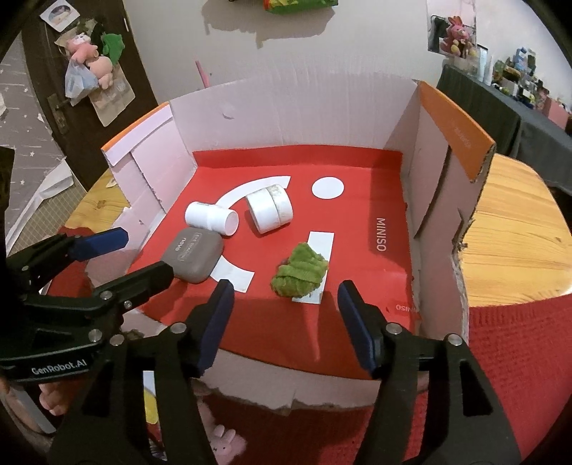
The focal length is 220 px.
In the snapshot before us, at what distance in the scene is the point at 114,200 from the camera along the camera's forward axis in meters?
0.310

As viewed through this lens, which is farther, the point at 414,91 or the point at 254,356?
the point at 414,91

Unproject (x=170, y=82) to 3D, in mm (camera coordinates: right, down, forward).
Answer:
(-778, -993, 1119)

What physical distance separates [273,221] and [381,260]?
0.090 m

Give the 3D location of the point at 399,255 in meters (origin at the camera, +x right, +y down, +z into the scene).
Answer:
(0.089, 0.021, 0.154)

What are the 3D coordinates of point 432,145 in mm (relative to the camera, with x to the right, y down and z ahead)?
(112, -63, 132)

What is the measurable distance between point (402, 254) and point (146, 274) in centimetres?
17.7

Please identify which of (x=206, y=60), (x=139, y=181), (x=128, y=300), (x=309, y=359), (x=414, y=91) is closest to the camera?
(x=128, y=300)

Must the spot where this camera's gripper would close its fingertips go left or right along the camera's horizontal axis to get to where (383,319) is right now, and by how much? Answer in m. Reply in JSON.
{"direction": "right", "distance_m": 0.039}

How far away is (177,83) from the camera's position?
1124 millimetres

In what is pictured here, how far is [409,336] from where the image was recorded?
0.215ft

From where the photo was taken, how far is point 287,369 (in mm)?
112

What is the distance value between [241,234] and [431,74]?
125.1 cm

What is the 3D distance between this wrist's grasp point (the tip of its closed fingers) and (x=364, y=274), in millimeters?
60

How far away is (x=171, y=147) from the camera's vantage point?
235 mm

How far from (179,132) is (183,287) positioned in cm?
19.6

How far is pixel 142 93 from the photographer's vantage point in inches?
43.09

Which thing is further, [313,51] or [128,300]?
[313,51]

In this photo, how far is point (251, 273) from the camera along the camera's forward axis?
0.554 ft

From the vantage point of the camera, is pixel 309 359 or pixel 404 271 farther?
pixel 404 271

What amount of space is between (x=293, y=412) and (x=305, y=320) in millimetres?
64

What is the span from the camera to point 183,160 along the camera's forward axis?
0.260 metres

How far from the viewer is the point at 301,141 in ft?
0.737

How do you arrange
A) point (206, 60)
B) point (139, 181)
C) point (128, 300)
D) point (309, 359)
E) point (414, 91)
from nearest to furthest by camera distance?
point (128, 300), point (309, 359), point (414, 91), point (139, 181), point (206, 60)

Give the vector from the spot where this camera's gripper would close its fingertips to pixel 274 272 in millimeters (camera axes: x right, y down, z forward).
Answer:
(-9, -3, 38)

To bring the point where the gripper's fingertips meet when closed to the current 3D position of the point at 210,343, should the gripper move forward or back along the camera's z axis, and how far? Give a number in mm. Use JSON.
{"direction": "back", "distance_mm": 54}

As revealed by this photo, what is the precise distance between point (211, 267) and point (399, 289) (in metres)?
0.143
